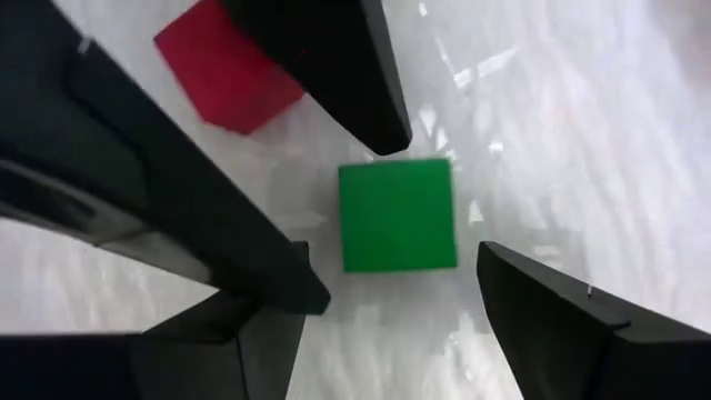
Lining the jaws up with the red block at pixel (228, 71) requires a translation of 49 millimetres to the left and 54 millimetres up.
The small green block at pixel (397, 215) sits 14 millimetres from the gripper's fingertips.
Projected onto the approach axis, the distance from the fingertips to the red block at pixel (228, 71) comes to 18 millimetres.
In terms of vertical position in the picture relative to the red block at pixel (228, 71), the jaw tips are further down.
